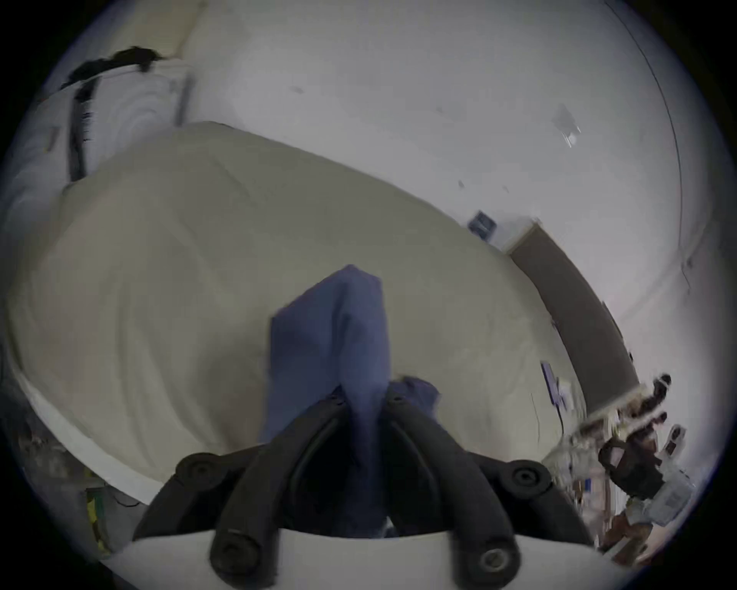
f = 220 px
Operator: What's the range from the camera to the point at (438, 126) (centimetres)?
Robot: It's 81.0 centimetres away.
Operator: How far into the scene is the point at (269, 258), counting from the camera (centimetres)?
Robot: I'd estimate 34.1 centimetres.
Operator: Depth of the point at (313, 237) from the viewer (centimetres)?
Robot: The depth is 42.9 centimetres.
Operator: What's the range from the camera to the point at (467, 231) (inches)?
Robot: I'd estimate 43.5 inches.
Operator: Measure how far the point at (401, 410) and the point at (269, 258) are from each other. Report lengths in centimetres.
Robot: 33.8 centimetres or so.
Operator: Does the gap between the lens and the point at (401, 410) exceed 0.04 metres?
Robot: yep
